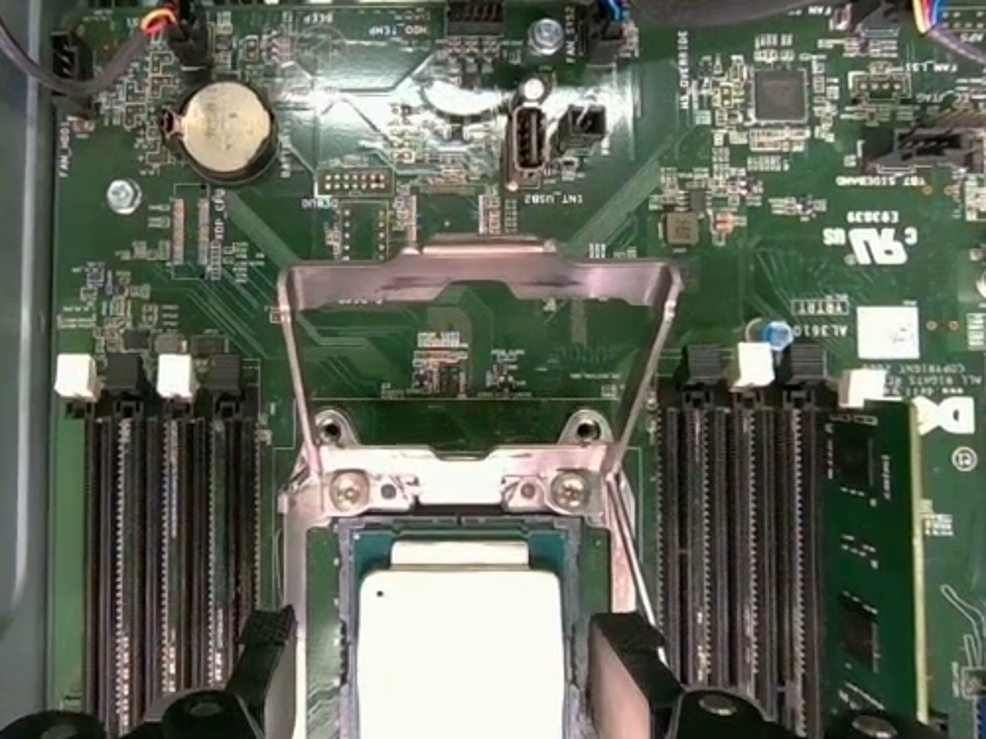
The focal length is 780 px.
<question>Give me the width of the white sticker at (890, 335), please.</question>
<answer>Around 1.3 centimetres across.</answer>
<question>So how far away from us is the white sticker at (890, 335) in this picture?</question>
<answer>Depth: 16.9 centimetres.</answer>
